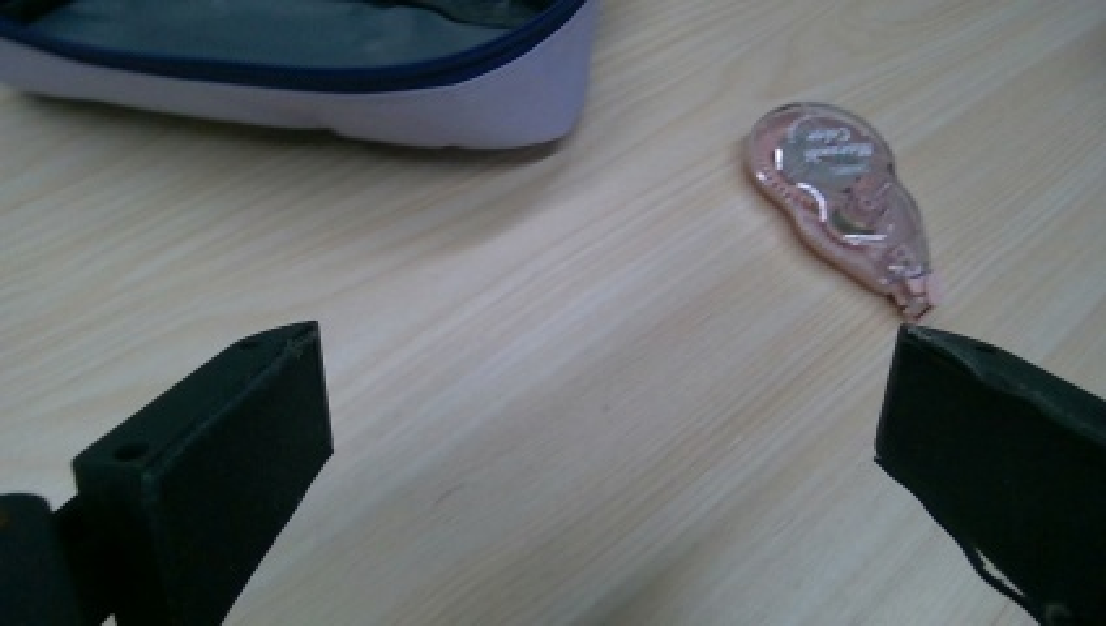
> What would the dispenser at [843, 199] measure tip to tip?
0.086 metres
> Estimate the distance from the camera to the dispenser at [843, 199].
0.195 metres
